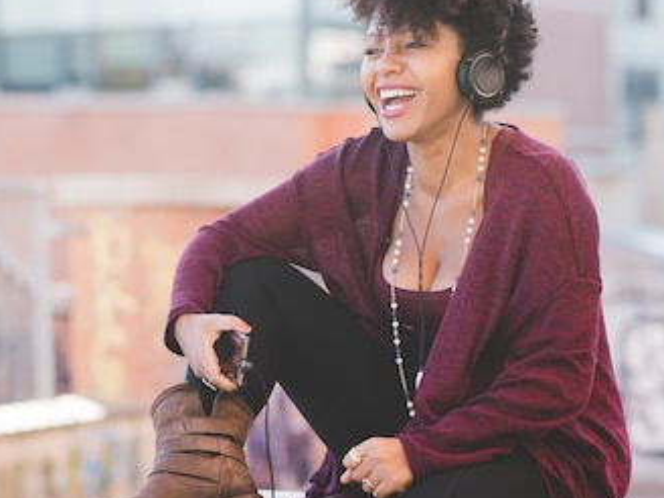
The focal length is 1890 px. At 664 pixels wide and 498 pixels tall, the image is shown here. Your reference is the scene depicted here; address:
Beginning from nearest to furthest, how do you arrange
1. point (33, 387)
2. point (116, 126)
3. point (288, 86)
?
point (33, 387), point (116, 126), point (288, 86)

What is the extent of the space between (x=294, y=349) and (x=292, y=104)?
2396 centimetres

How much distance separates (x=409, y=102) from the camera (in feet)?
13.8

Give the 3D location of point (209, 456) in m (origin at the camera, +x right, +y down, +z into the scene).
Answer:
(-0.26, 0.45, 4.06)

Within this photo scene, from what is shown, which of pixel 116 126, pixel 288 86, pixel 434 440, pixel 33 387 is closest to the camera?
pixel 434 440

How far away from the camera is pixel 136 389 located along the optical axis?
1143cm

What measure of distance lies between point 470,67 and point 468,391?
2.37 feet

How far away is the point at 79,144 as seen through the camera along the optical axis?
28043mm

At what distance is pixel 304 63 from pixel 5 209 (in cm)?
2939

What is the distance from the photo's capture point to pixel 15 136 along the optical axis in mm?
28304

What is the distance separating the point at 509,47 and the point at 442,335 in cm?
72

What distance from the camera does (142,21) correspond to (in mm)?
41017

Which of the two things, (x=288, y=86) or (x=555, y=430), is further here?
(x=288, y=86)

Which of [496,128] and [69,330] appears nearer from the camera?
[496,128]

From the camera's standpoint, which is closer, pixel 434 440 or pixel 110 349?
pixel 434 440

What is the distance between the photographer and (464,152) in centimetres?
428

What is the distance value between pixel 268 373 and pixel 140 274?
7.39m

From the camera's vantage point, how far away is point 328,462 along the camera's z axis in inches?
175

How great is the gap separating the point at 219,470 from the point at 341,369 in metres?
0.40

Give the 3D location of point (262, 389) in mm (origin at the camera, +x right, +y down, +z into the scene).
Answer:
(-156, 313, 4215)

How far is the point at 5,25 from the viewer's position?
41.7 metres

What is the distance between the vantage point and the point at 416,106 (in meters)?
4.21

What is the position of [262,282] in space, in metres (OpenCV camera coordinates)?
(-0.16, 0.08, 4.27)
